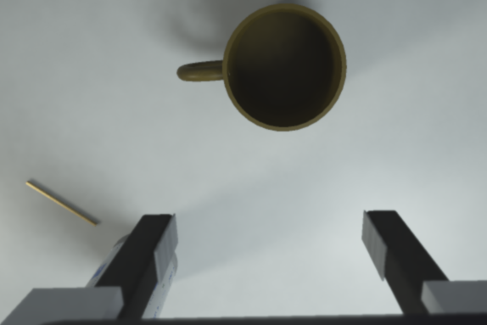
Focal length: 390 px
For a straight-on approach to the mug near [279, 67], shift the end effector 10 millimetres to the right and 52 millimetres up.
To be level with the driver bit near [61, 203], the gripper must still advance 191 millimetres.
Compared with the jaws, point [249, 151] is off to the left.
